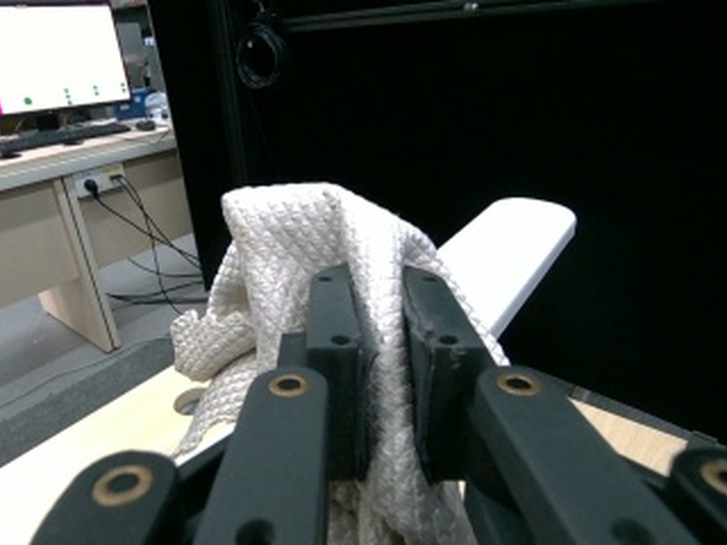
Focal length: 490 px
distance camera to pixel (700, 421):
1166 mm
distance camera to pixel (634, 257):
1109 mm
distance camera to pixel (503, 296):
162 mm
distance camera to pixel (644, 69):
967 mm
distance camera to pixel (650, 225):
1066 mm
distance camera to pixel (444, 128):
1241 mm
